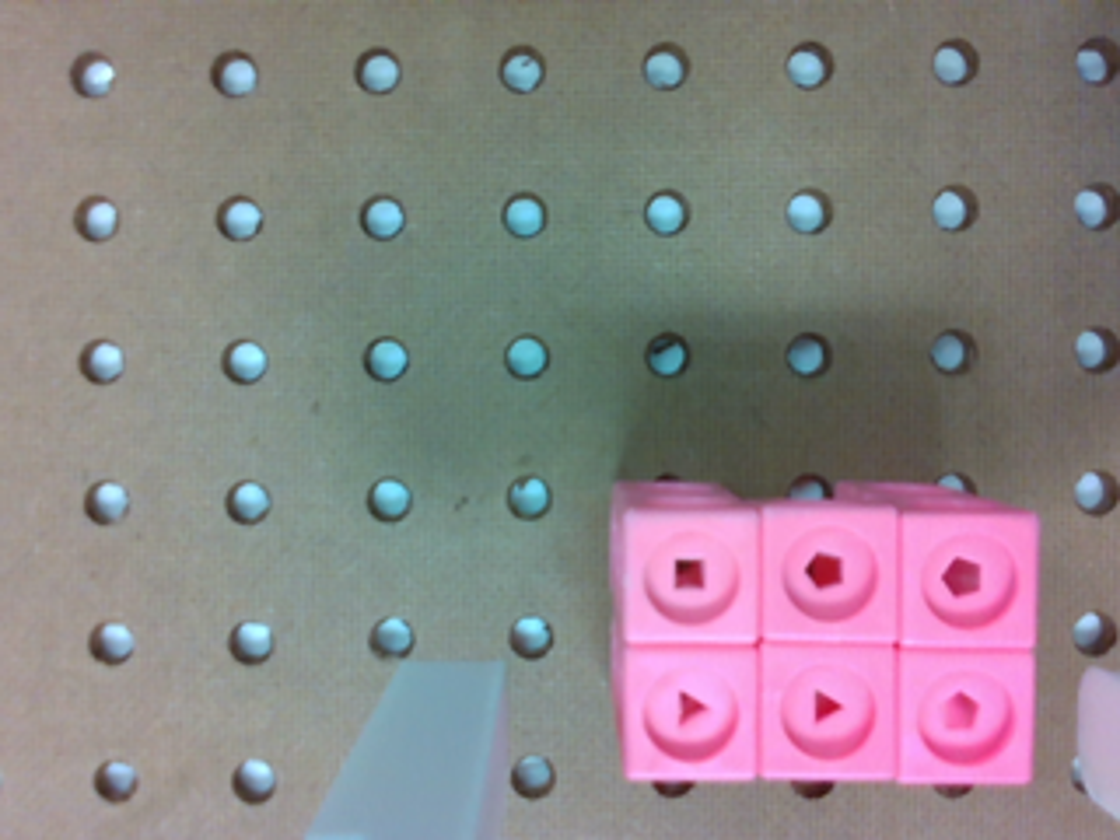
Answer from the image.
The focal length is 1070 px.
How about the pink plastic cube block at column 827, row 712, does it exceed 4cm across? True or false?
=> False
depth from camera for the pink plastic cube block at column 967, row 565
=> Roughly 15.7cm
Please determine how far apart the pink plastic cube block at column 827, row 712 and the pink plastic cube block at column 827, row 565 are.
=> Roughly 2.1cm
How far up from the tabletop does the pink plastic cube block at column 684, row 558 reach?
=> Roughly 4.1cm
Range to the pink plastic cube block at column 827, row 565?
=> Roughly 15.8cm
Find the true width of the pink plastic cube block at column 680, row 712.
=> Roughly 1.9cm
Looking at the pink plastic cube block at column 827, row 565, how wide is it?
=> Roughly 1.8cm
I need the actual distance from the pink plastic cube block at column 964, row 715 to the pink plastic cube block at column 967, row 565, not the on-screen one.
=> Roughly 2.2cm
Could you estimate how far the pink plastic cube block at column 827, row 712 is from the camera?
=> Roughly 15.6cm
